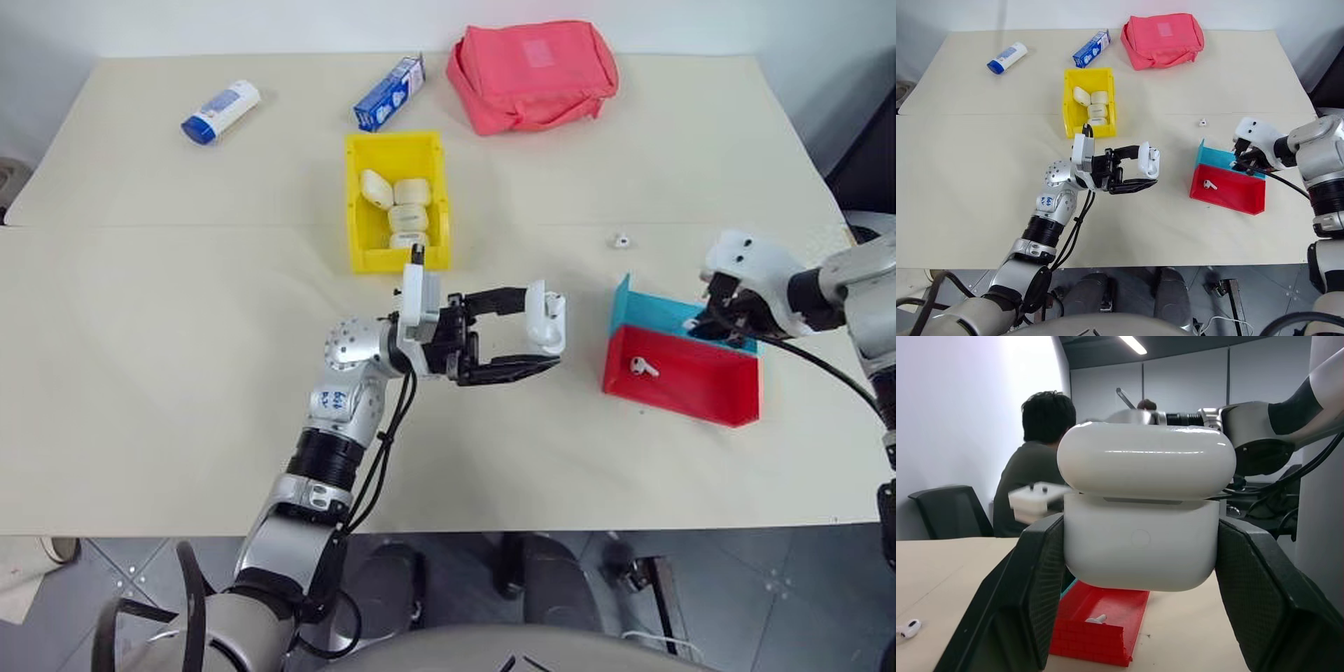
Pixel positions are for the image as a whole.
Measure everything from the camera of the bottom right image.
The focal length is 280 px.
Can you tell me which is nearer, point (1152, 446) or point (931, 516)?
point (1152, 446)

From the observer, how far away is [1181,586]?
0.085m

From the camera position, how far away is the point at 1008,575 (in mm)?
64

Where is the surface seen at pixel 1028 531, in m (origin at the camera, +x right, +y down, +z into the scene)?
(-0.026, 0.007, 0.079)

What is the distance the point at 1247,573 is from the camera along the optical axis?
7.0 cm

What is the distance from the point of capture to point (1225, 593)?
0.280 ft

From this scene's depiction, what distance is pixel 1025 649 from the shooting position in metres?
0.063

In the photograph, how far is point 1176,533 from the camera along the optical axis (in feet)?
0.271

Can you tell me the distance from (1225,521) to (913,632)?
353mm

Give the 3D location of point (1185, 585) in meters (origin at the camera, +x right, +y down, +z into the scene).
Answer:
(0.021, 0.024, 0.085)

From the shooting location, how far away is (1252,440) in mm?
284

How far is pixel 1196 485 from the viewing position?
0.250ft

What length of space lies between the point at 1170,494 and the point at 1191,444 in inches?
0.60

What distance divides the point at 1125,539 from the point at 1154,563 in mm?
11

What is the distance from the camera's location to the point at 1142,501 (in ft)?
0.277

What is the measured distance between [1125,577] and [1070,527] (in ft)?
0.076

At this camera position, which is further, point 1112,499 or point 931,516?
point 931,516

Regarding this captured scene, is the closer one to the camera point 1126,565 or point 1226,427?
point 1126,565

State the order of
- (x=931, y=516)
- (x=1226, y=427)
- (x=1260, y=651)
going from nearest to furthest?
(x=1260, y=651) → (x=1226, y=427) → (x=931, y=516)

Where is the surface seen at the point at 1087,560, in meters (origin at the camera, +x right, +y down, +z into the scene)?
(-0.009, 0.017, 0.086)

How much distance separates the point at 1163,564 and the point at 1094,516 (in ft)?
0.083

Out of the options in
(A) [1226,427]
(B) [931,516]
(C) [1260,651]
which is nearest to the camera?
(C) [1260,651]

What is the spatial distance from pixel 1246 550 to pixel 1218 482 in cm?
2.0
